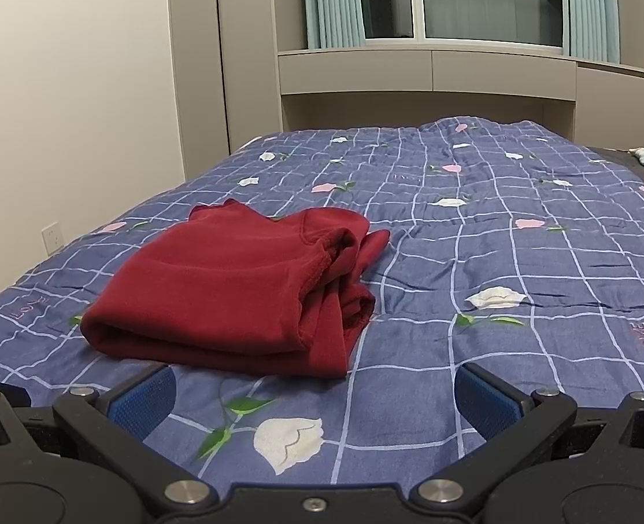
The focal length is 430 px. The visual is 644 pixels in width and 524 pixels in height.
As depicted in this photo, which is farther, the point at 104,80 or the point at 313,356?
the point at 104,80

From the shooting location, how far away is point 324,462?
218 mm

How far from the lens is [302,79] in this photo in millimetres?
1866

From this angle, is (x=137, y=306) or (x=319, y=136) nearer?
(x=137, y=306)

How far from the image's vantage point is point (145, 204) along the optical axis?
2.358 ft

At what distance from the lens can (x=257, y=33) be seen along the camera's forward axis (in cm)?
180.7

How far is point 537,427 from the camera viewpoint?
0.234 ft

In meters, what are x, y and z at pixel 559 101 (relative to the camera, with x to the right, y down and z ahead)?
(1.112, -0.746, 1.699)

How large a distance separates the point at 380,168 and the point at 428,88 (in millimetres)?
1114

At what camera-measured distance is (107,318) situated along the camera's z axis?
293mm

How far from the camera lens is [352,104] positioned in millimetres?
1975

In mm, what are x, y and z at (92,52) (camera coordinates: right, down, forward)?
(-898, -823, 1383)

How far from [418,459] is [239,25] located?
6.747 feet

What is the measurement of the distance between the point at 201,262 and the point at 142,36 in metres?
1.81

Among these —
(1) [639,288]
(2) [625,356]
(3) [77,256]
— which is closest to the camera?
(2) [625,356]

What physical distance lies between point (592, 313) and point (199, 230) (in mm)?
374

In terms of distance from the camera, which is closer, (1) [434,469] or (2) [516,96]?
(1) [434,469]

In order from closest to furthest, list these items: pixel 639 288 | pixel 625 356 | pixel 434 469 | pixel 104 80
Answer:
pixel 434 469, pixel 625 356, pixel 639 288, pixel 104 80

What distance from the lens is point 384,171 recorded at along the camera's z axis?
0.85m

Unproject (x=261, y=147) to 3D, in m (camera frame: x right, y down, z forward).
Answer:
(-0.171, -0.325, 1.190)

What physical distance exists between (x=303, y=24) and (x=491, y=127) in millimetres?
1479

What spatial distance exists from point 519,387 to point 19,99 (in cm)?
151.3

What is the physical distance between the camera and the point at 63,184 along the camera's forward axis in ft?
4.38
